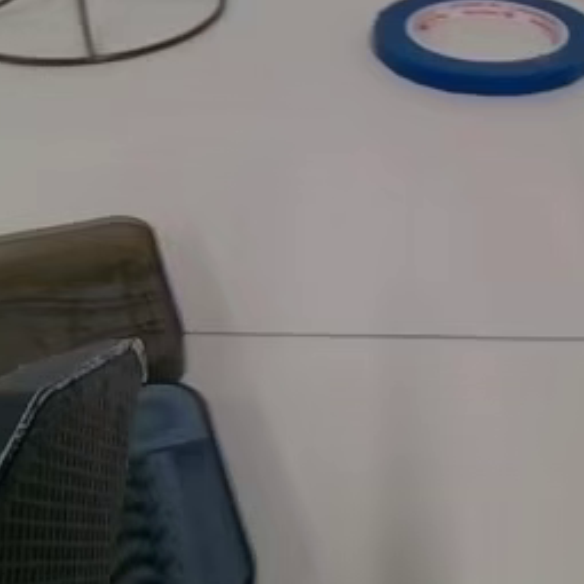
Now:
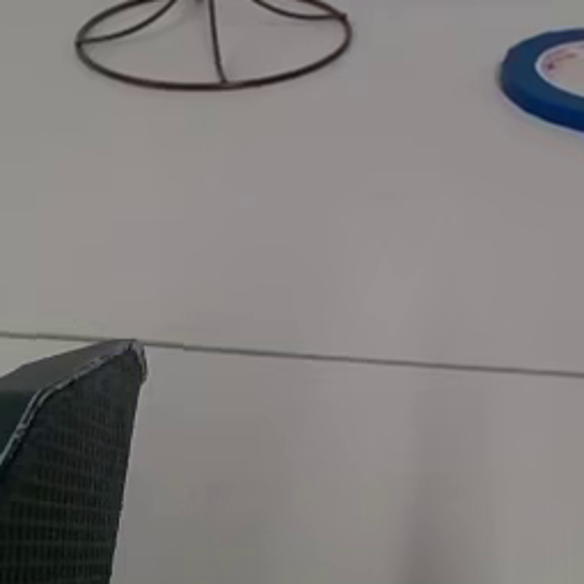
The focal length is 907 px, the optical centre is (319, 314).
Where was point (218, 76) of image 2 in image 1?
[88, 50]
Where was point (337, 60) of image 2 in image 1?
[211, 28]
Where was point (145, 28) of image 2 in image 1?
[12, 2]
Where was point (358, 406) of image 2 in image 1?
[230, 381]
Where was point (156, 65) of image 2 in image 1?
[25, 40]
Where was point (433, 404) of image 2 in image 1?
[305, 373]
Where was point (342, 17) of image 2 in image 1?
out of view
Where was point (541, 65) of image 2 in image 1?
[412, 26]
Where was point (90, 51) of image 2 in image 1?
out of view
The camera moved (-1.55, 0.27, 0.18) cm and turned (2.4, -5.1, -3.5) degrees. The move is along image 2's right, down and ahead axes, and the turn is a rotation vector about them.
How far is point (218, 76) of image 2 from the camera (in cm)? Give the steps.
Same point in image 1: (88, 50)
Lens distortion: small
Corrected for the turn = (88, 50) rotated by (-2.4, 5.1, 3.5) degrees = (189, 84)
Parallax in x = 189 - 218 = -29 px
Pixels from centre = 189 - 319 = -130 px
Depth = (focal length * move right - pixels from centre * move ahead) / parallax = (907 * (-1.55) - (-130) * 0.18) / (-29) = (-1405.85 - (-23.4)) / (-29) = -1382.45 / (-29) = 47.7 cm
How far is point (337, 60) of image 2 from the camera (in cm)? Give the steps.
Same point in image 1: (211, 28)
Lens distortion: small
Corrected for the turn = (211, 28) rotated by (-2.4, 5.1, 3.5) degrees = (309, 67)
Parallax in x = 309 - 337 = -28 px
Pixels from centre = 309 - 319 = -10 px
Depth = (focal length * move right - pixels from centre * move ahead) / parallax = (907 * (-1.55) - (-10) * 0.18) / (-28) = (-1405.85 - (-1.8)) / (-28) = -1404.05 / (-28) = 50.1 cm
